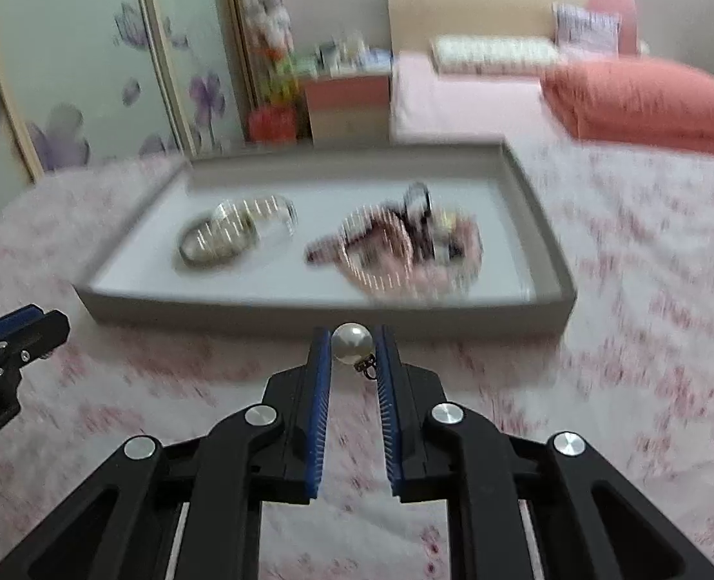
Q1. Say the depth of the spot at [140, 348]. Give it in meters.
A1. 0.237 meters.

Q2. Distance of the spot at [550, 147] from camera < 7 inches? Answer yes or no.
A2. No.

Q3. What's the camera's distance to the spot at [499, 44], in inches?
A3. 64.5 inches.

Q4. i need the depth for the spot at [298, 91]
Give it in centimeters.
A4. 194.5 centimeters.

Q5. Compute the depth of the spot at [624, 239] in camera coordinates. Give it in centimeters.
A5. 26.4 centimeters.

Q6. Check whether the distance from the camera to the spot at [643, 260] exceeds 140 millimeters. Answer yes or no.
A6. Yes.

